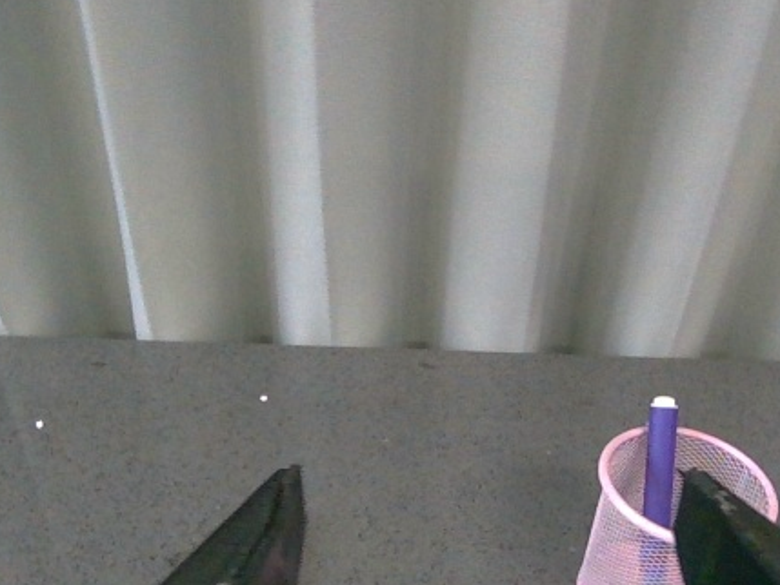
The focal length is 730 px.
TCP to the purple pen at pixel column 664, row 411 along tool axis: 24 centimeters
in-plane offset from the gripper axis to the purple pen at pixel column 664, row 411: right by 13 centimeters, down by 16 centimeters
